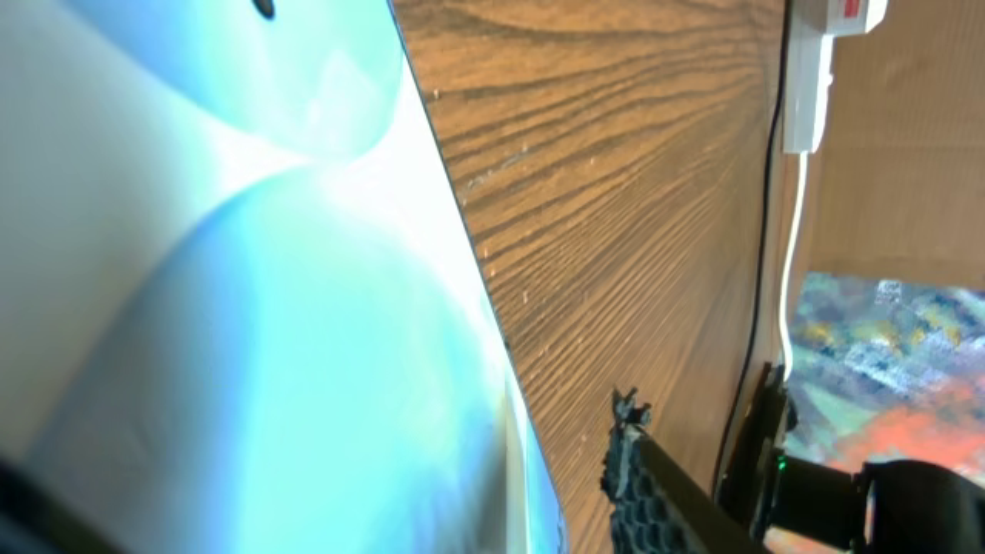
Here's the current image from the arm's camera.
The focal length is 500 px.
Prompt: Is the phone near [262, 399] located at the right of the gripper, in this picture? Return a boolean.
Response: false

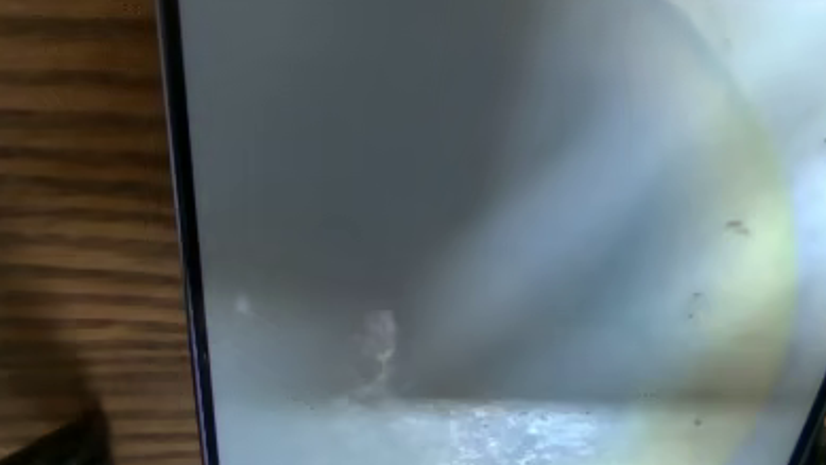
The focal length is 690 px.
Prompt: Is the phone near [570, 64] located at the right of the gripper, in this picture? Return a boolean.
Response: true

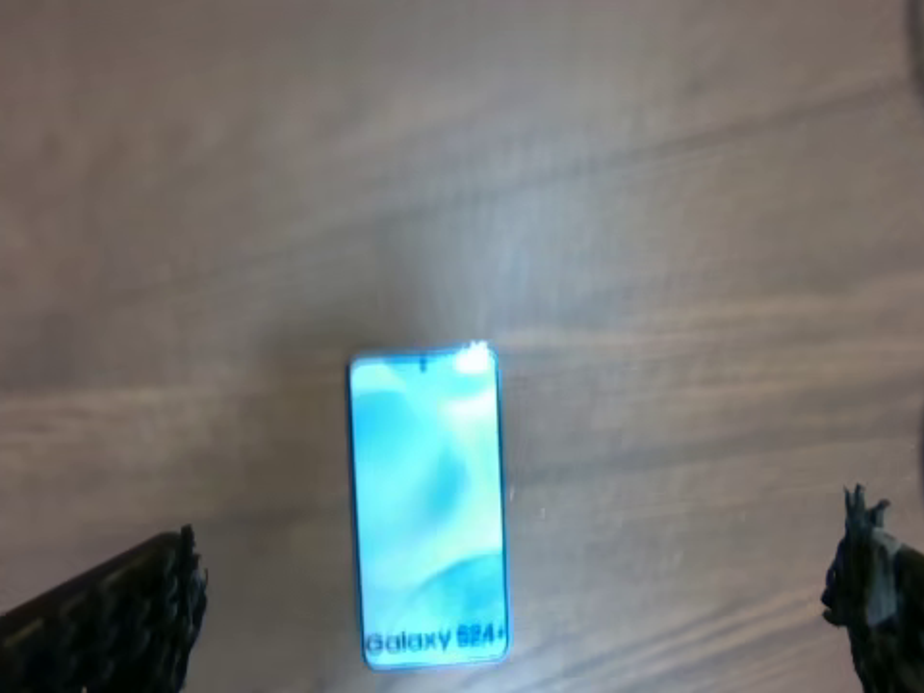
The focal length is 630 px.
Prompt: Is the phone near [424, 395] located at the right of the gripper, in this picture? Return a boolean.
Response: false

